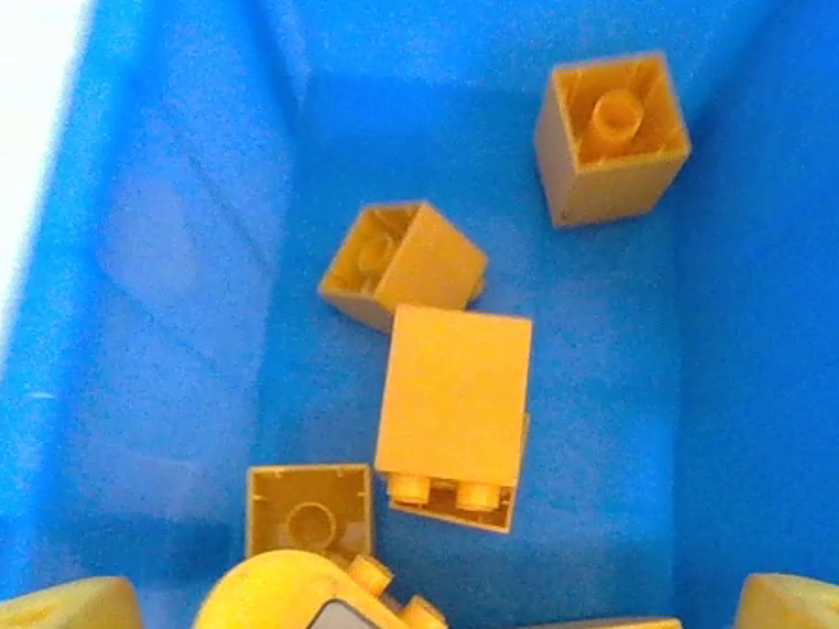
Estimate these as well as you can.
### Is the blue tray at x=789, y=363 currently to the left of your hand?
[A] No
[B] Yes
A

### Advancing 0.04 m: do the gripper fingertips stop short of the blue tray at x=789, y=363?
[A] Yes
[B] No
A

